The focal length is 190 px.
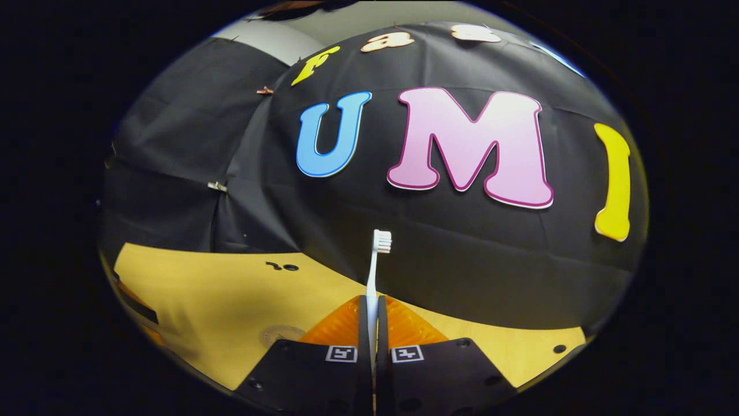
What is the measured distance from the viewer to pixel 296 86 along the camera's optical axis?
0.662 metres

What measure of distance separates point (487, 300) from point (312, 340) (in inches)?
15.06

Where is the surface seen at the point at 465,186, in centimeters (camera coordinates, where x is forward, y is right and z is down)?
(31.8, 18.3, -5.7)

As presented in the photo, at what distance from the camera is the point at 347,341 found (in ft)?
0.231

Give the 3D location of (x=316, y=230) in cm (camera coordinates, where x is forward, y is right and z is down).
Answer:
(63.0, -19.0, 6.9)

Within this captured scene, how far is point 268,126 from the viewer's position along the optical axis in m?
0.791

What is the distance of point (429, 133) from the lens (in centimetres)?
35.4

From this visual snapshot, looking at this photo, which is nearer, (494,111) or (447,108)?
(494,111)

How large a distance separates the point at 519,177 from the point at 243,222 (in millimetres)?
1076

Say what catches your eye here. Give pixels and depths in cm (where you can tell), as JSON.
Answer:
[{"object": "toothbrush", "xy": [373, 271]}, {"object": "coaster", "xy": [279, 334], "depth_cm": 22.5}]

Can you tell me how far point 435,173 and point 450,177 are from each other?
3.3cm

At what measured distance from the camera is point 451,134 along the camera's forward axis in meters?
0.326

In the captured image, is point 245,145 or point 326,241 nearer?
point 326,241

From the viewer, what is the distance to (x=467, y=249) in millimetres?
324

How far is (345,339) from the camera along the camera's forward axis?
0.073m

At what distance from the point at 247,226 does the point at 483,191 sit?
0.979 metres

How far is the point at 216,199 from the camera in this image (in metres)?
0.741

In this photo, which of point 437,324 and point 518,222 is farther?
point 437,324
